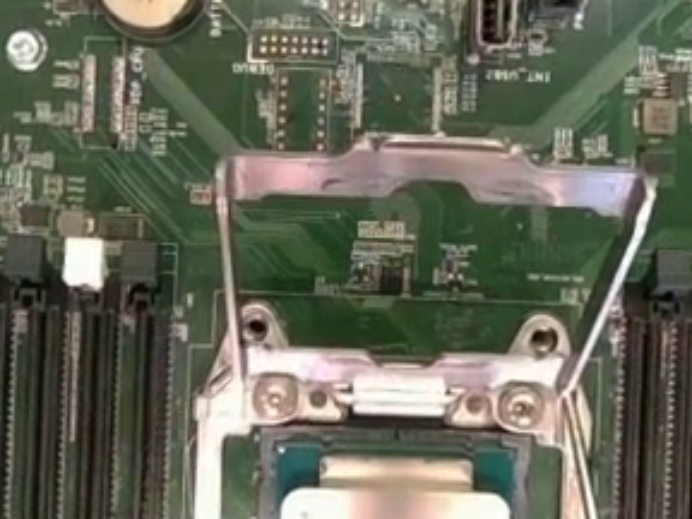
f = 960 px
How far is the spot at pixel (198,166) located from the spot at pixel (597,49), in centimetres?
about 8.1 cm
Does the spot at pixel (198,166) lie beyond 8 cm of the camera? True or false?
true
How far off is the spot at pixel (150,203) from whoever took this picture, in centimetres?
about 18.4 cm
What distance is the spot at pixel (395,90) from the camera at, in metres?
about 0.185 m
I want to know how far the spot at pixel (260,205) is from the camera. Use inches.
about 7.2 in
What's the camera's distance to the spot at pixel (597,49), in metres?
about 0.186 m
